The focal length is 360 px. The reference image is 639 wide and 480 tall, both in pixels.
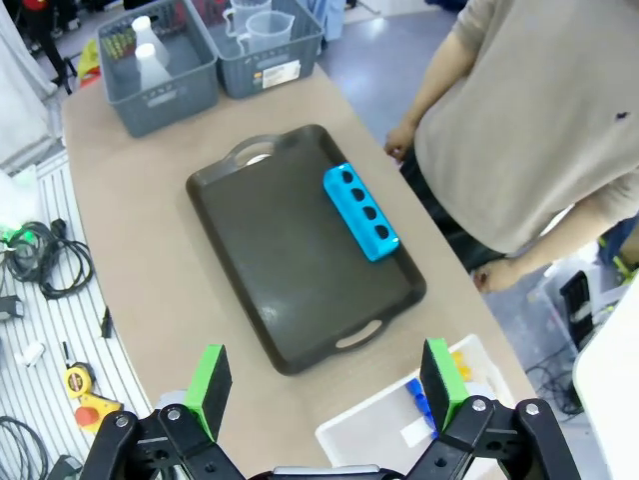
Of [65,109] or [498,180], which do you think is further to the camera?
[65,109]

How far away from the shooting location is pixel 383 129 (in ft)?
6.117

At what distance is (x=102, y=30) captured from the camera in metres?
0.623

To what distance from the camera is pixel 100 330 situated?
0.657 metres

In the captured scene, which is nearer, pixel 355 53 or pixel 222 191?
pixel 222 191

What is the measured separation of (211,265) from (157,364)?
19.1cm

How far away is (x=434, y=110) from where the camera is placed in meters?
0.696

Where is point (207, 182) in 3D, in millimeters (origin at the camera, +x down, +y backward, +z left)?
(-117, -638, 208)

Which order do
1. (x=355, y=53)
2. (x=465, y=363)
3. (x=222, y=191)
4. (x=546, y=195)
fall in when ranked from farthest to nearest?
(x=355, y=53)
(x=222, y=191)
(x=465, y=363)
(x=546, y=195)

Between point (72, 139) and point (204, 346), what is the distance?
54.9 centimetres

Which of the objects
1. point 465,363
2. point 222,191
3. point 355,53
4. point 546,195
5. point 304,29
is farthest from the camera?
point 355,53

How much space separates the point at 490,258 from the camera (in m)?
0.773

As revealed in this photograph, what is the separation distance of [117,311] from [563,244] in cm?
80.7

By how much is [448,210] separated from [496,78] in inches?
11.26

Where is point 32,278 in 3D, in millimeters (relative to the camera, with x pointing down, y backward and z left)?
(74, -652, 669)

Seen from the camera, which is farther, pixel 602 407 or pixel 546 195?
pixel 602 407

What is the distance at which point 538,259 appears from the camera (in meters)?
0.626

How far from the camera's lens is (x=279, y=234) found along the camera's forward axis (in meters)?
0.620

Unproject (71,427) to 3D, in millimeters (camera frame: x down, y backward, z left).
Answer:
(392, -583, 540)

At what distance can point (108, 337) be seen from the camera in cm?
64.8

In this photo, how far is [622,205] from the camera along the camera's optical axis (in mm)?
432

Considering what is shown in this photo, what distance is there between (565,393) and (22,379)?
2.160 metres

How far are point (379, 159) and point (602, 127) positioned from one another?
0.424 m
